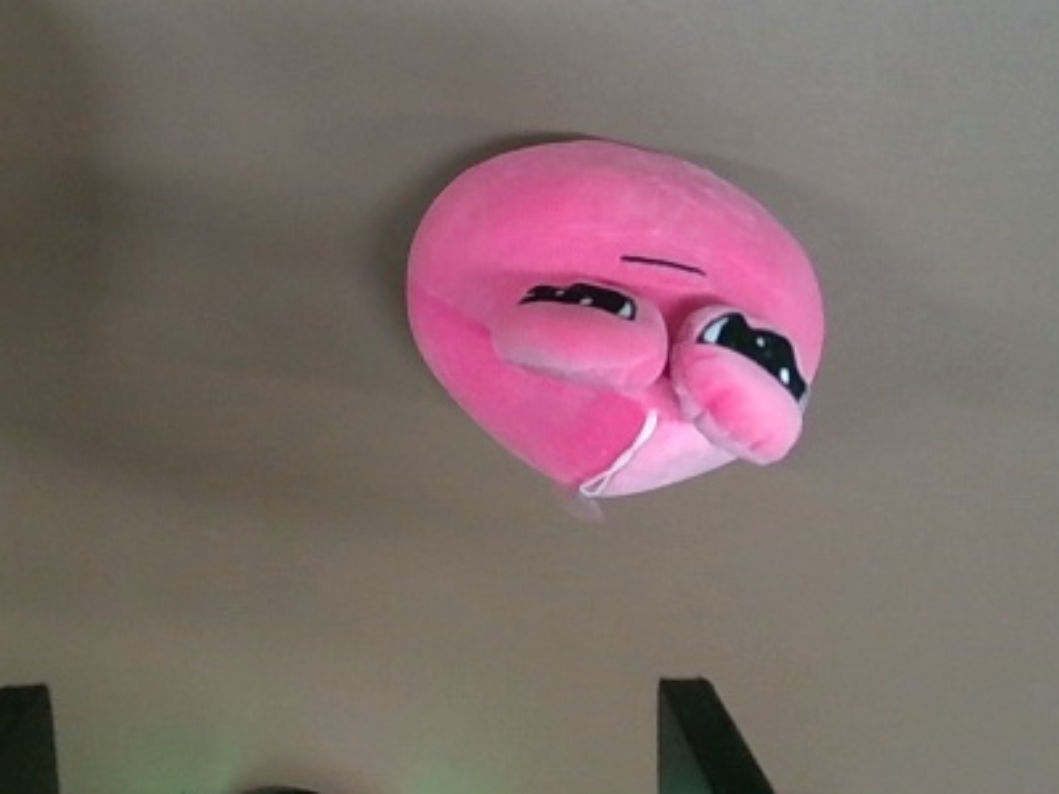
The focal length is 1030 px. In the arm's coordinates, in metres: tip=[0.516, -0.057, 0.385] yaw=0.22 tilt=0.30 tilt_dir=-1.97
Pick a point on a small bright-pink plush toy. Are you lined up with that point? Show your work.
Small bright-pink plush toy: at (615, 310)
Spot straight below the gripper: (510, 235)
Offset right in the image: about 0.043 m
Offset up in the image: about -0.010 m
Image right, in the arm's axes = (cos(yaw), sin(yaw)) = (cos(0.22), sin(0.22)) = (0.976, 0.218)
Image up, in the arm's axes = (-sin(yaw), cos(yaw)) = (-0.218, 0.976)
Move = offset right * image right + offset up * image up = 0.043 * (0.976, 0.218) + (-0.010) * (-0.218, 0.976) = (0.044, 0.000) m
Goal = tip + move = (0.516, -0.057) + (0.044, 0.000) = (0.560, -0.057) m
Distance to move = sqrt(0.044^2 + 0.000^2) = 0.044 m
Lined up (within 0.02 m)? 0.044 >= 0.02, so no
